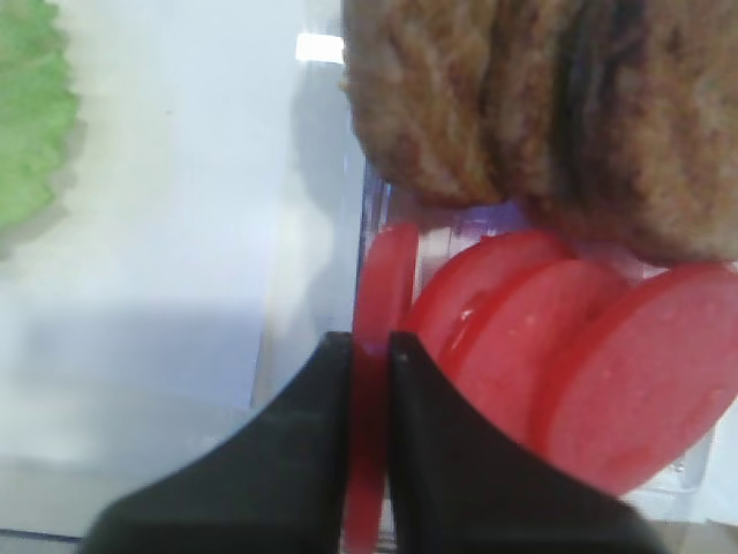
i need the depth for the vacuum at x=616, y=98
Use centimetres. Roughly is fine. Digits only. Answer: not found
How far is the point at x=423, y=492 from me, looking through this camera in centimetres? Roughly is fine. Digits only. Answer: 6
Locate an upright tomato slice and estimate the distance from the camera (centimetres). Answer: x=371, y=335, 12 centimeters
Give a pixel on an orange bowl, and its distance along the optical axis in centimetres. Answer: not in this picture
